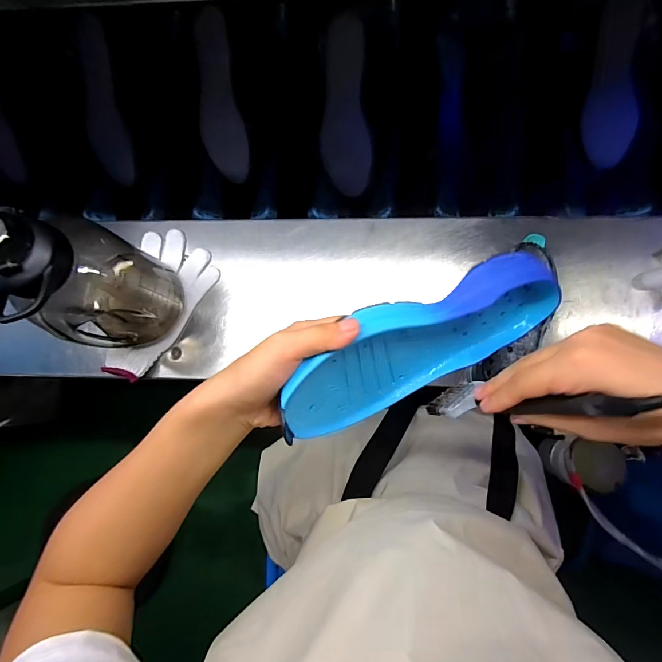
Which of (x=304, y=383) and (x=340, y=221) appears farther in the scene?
(x=340, y=221)

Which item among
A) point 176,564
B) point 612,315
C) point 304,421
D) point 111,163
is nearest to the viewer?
point 304,421

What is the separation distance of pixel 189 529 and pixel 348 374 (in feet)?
3.975

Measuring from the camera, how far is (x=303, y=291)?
556mm

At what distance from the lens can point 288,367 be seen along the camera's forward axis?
24.3 cm

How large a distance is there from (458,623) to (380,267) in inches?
16.84

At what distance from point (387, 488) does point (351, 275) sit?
293mm

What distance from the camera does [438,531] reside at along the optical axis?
24.6 cm

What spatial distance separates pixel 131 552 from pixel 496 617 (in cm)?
24.4

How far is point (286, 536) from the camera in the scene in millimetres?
444

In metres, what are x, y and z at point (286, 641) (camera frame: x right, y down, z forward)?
(-0.024, 0.174, 0.207)

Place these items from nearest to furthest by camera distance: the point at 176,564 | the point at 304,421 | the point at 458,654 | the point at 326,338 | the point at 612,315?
the point at 458,654, the point at 326,338, the point at 304,421, the point at 612,315, the point at 176,564

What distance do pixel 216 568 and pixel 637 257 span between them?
1385 millimetres

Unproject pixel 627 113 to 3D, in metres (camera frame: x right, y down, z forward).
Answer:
(0.439, -0.321, 0.530)

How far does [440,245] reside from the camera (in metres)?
0.526

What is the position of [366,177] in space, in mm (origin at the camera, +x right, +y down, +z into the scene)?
(59, -239, 603)

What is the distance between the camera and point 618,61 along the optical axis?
1.731ft

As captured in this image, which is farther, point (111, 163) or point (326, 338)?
point (111, 163)

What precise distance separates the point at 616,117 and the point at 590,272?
257 mm

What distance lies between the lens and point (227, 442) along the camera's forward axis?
0.277 metres

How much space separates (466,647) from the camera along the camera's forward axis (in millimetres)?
174

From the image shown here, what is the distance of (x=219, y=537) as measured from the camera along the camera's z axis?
1.259 m

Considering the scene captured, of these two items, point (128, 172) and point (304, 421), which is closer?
point (304, 421)
